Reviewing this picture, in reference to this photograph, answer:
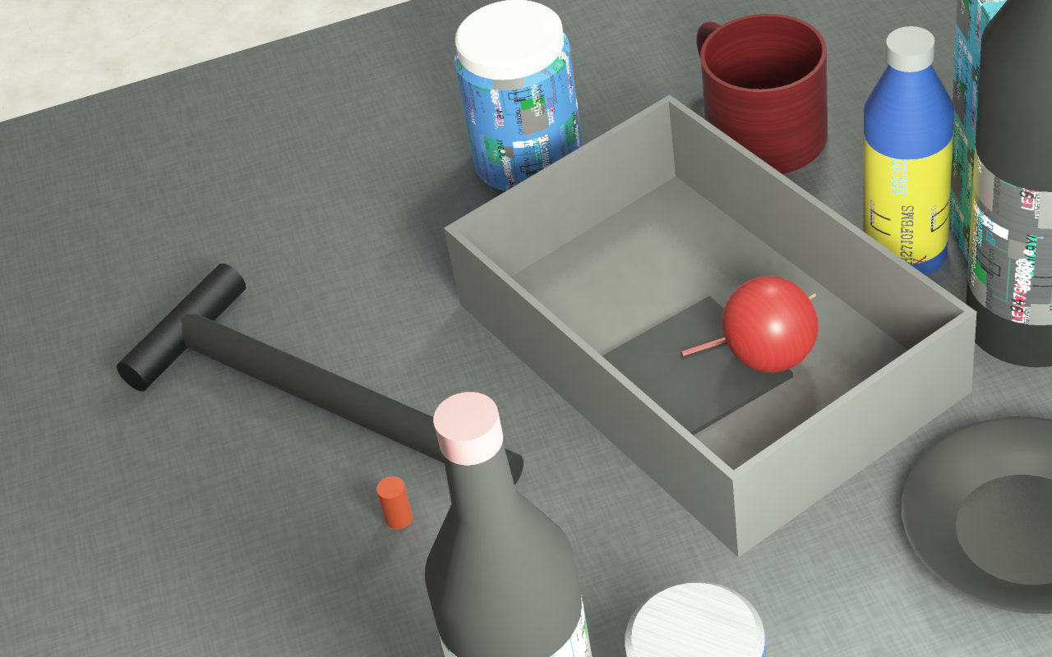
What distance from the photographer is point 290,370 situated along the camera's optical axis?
4.258 ft

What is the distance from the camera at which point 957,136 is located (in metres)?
1.279

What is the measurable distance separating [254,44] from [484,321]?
1.472 meters

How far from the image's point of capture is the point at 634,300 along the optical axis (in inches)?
52.51

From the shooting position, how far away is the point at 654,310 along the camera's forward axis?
132.5 cm

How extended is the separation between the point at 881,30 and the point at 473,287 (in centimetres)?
42.7

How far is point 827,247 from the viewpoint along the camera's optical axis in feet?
4.228

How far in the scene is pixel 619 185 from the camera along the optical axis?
138.4cm

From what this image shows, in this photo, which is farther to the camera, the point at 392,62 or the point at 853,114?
the point at 392,62

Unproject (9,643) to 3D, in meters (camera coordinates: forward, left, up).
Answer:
(1.198, 0.324, -0.198)

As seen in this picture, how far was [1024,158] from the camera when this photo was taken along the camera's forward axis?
44.41 inches

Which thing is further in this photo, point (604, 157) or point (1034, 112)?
point (604, 157)

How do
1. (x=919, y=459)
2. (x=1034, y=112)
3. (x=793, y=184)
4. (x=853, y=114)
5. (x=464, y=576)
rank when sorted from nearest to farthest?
(x=464, y=576), (x=1034, y=112), (x=919, y=459), (x=793, y=184), (x=853, y=114)

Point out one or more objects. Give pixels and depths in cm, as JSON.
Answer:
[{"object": "tile", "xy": [694, 375], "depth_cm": 127.2}, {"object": "bottle", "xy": [909, 153], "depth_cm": 123.7}]

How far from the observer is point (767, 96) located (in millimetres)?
1356

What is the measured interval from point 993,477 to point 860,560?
0.336 feet

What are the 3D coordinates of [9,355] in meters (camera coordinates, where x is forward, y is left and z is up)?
(1.379, 0.373, -0.019)

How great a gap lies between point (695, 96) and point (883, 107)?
276mm
